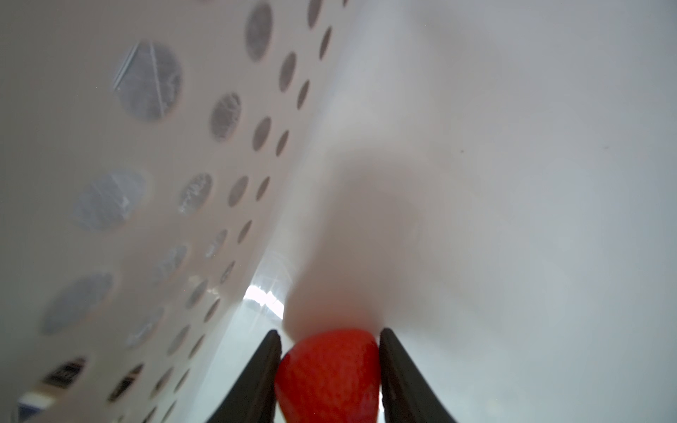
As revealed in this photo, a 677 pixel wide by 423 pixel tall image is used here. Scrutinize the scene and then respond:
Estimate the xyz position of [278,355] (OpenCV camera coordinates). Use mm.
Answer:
(-20, 52, 90)

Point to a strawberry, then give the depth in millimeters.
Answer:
[327,378], 79 millimeters

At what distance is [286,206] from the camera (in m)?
0.10

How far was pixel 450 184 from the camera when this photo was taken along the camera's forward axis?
0.09 metres

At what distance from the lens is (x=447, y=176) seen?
0.09 m

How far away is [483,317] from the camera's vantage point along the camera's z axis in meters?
0.10

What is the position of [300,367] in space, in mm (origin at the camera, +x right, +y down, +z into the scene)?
(-11, 51, 81)

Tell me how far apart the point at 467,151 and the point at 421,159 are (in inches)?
0.66

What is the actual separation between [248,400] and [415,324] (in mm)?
67

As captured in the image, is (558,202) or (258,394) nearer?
(258,394)

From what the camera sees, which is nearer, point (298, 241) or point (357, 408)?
point (357, 408)

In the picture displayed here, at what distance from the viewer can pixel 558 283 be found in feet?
0.30

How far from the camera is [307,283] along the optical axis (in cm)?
10.0

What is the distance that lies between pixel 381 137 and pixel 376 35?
34mm

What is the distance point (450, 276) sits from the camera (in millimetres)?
94

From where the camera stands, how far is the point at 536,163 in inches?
3.40

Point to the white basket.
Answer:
[147,220]

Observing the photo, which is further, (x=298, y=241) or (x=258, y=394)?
(x=298, y=241)
